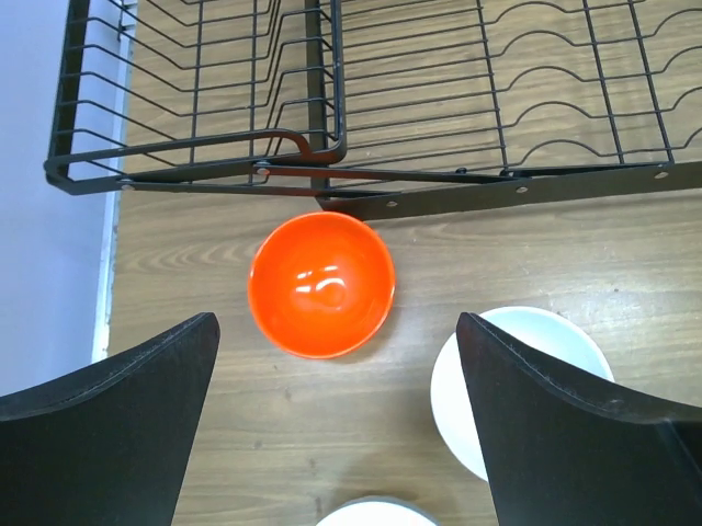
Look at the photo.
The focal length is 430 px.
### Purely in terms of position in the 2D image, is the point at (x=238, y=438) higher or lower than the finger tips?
Lower.

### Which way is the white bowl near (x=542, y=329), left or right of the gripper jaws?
Right.

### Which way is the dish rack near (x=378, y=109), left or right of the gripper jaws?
Right.

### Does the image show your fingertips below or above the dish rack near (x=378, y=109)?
Below.

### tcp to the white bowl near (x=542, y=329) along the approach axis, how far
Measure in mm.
76 mm.

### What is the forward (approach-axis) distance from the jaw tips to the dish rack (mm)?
297 mm.

